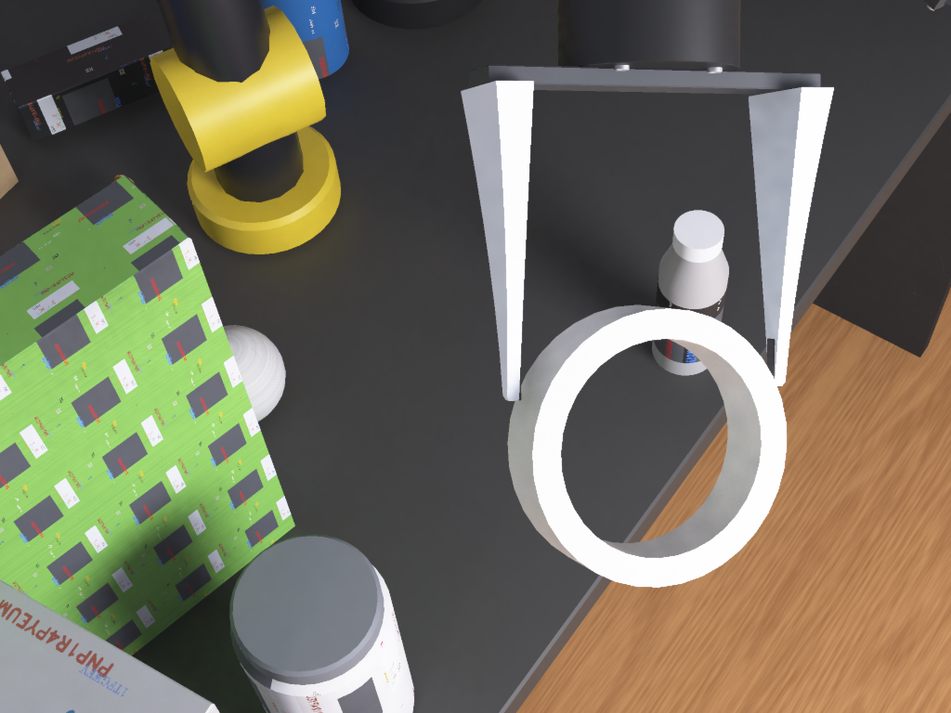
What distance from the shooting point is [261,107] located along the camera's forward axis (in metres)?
0.907

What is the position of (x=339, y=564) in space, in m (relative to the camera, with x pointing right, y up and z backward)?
(-0.069, -0.105, -0.704)

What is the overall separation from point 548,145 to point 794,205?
22.70 inches

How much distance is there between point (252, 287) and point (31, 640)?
0.412 metres

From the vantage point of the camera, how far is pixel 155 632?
0.843 m

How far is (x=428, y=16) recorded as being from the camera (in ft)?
3.640

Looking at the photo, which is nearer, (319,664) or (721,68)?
(721,68)

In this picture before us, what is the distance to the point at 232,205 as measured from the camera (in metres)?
0.987

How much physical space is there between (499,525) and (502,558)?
2.3 centimetres

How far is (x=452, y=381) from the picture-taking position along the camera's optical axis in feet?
3.075

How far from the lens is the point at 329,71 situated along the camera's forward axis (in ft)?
3.577

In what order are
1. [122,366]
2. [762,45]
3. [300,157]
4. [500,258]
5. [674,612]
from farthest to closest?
[674,612] > [762,45] > [300,157] > [122,366] > [500,258]

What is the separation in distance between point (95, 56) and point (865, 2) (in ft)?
1.998

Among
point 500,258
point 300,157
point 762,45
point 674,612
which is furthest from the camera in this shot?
point 674,612

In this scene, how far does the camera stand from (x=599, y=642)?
4.874 feet

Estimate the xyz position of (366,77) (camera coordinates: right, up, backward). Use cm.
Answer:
(-8.6, 22.0, -109.9)

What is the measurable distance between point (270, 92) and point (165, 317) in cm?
28.9

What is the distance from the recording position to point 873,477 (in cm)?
157.6

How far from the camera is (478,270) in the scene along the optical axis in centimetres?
98.7

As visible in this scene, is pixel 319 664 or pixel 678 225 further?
pixel 678 225

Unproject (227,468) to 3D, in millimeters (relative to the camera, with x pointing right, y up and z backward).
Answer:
(-139, -63, -784)

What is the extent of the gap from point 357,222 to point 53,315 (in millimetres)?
420
